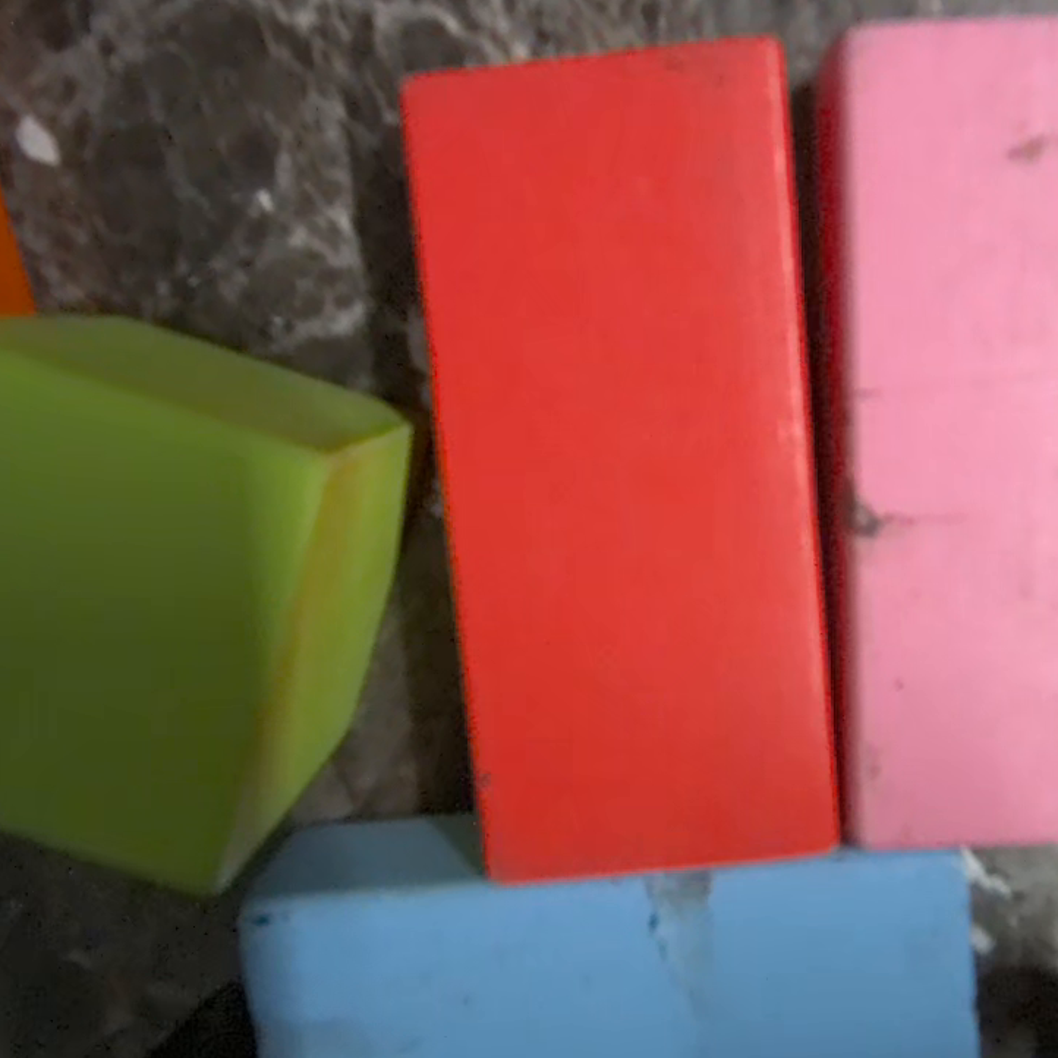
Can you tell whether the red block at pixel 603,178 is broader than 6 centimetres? No.
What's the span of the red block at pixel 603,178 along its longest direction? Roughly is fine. About 6 centimetres.
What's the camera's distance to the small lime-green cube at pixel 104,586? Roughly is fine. That's 6 centimetres.
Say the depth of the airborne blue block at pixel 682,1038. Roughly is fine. 8 centimetres.
